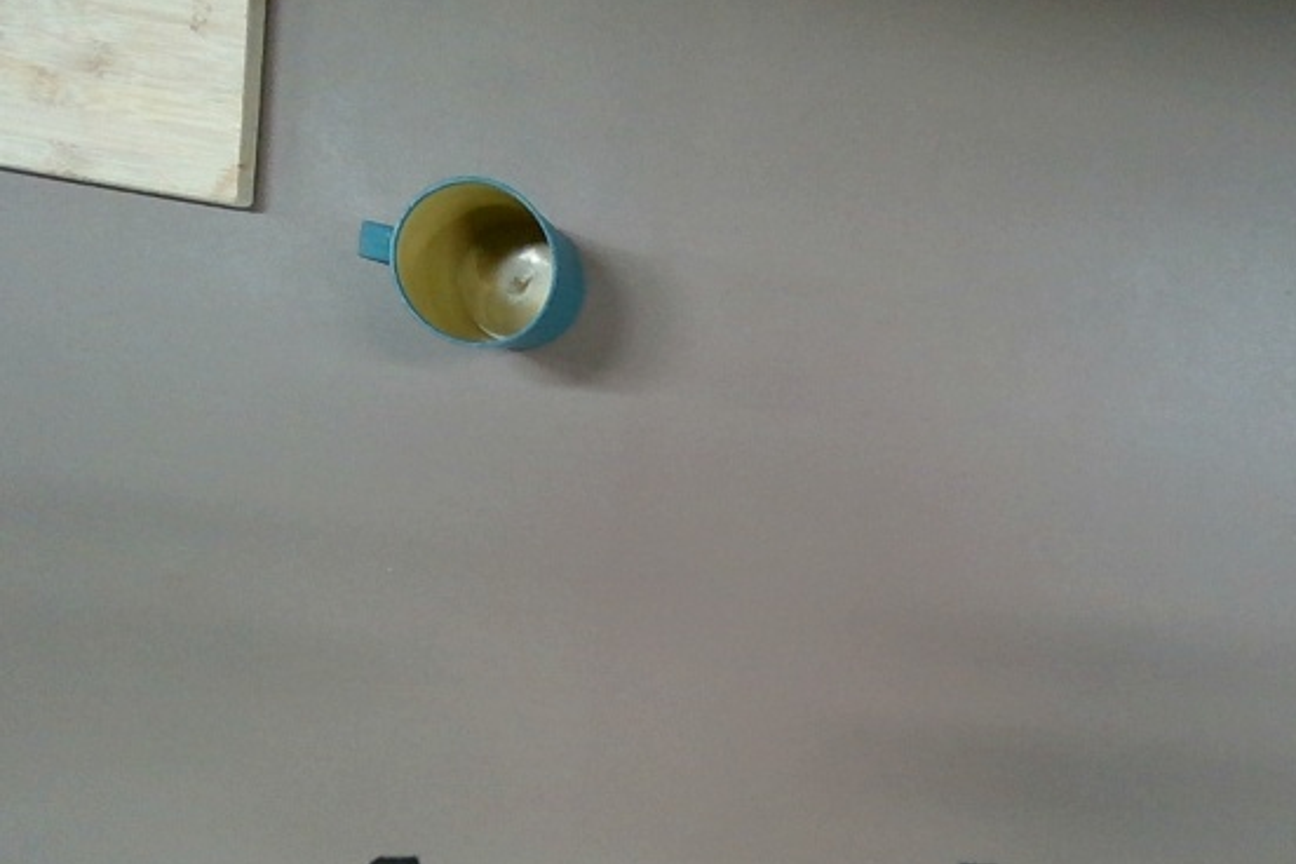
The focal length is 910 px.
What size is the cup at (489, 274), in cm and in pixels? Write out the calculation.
True span ≈ 10.1 cm
Edge pixels: (415, 201), (553, 338)
Span in the image = √((553 − 415)² + (338 − 201)²) = 194 px
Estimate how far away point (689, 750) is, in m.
0.597
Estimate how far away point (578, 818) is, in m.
0.607
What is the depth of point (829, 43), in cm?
51.7
